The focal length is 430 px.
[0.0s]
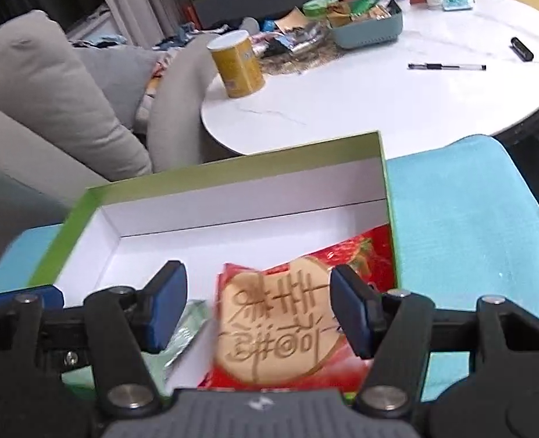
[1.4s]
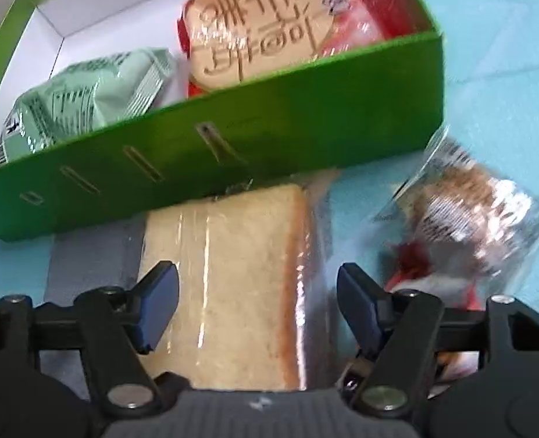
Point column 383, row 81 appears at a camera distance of 141 millimetres.
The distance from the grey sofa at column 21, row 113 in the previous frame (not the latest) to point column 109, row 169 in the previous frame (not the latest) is 172 millimetres.
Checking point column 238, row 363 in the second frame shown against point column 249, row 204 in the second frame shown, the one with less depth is point column 238, row 363 in the second frame shown.
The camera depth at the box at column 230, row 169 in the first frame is 346 millimetres.
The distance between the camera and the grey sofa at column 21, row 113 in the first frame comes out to 472 millimetres.
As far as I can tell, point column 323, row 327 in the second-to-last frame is 221 millimetres from the camera.
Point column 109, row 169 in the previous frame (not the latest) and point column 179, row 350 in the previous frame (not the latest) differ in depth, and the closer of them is point column 179, row 350 in the previous frame (not the latest).
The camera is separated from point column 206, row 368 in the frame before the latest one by 275 millimetres.
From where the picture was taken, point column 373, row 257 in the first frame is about 252 millimetres away.
